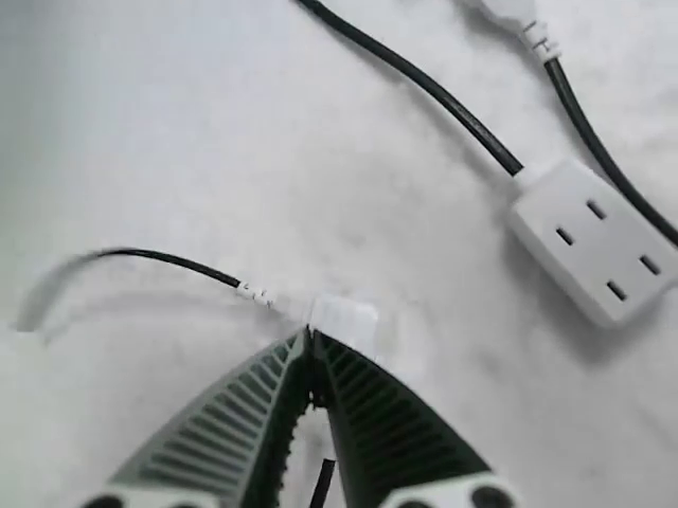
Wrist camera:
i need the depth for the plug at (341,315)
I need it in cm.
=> 16.1
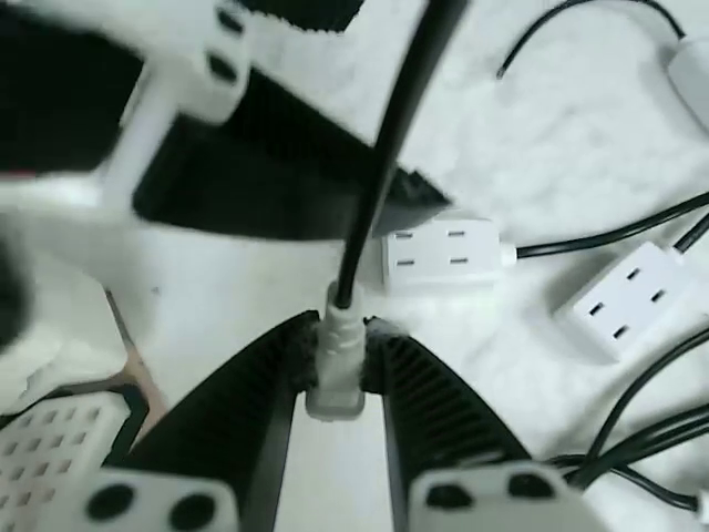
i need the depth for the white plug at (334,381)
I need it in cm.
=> 12.4
